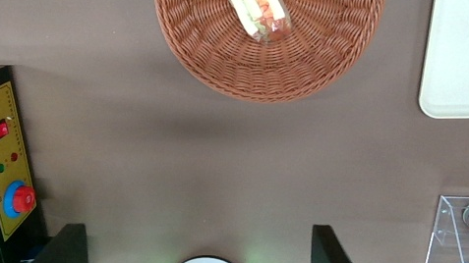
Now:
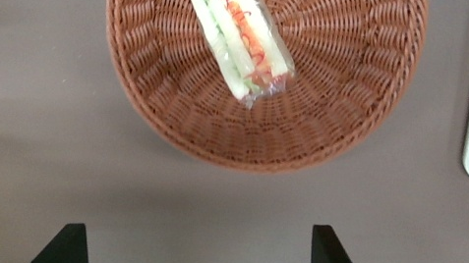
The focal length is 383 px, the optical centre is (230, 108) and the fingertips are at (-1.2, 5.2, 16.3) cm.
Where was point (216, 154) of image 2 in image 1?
[231, 87]
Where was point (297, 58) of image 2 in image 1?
[293, 16]
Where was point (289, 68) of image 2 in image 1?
[286, 15]
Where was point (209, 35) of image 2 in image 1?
out of view
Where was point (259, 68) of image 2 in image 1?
[265, 14]
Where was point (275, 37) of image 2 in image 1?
out of view
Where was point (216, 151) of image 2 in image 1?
[231, 85]
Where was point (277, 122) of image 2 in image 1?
[277, 66]
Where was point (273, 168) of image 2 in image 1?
[273, 98]
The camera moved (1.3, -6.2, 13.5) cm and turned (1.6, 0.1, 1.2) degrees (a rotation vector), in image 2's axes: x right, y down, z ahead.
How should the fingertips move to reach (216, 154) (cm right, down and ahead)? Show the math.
Same point in image 1: (231, 87)
Lens distortion: small
Corrected for the turn = (231, 87) rotated by (-1.6, -0.1, -1.2) degrees = (230, 98)
Shift in y = 98 - 154 = -56 px
Pixels from centre = 98 - 108 = -10 px
Depth = (focal length × move down - pixels from centre × move ahead) / shift = (383 × (-6.2) - (-10) × 13.5) / (-56) = (-2374.6 - (-135)) / (-56) = -2239.6 / (-56) = 40.0 cm
Right of the camera = (x - centre x) × depth / focal length = (216 - 230) × 40.0 / 383 = -1.5 cm
Down from the camera = (y - centre y) × depth / focal length = (154 - 108) × 40.0 / 383 = 4.8 cm
Offset = (right, down, depth) - fingertips = (-1.5, 4.8, 40.0) - (-1.2, 5.2, 16.3) = (-0.3, -0.4, 23.7) cm
Between the fingers? no
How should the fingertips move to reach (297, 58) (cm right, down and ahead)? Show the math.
Same point in image 1: (293, 16)
Lens distortion: small
Corrected for the turn = (293, 16) rotated by (-1.6, -0.1, -1.2) degrees = (290, 26)
Shift in y = 26 - 58 = -32 px
Pixels from centre = 26 - 108 = -82 px
Depth = (focal length × move down - pixels from centre × move ahead) / shift = (383 × (-6.2) - (-82) × 13.5) / (-32) = (-2374.6 - (-1107)) / (-32) = -1267.6 / (-32) = 39.6 cm
Right of the camera = (x - centre x) × depth / focal length = (297 - 230) × 39.6 / 383 = 6.9 cm
Down from the camera = (y - centre y) × depth / focal length = (58 - 108) × 39.6 / 383 = -5.2 cm
Offset = (right, down, depth) - fingertips = (6.9, -5.2, 39.6) - (-1.2, 5.2, 16.3) = (8.1, -10.4, 23.3) cm
Between the fingers? no
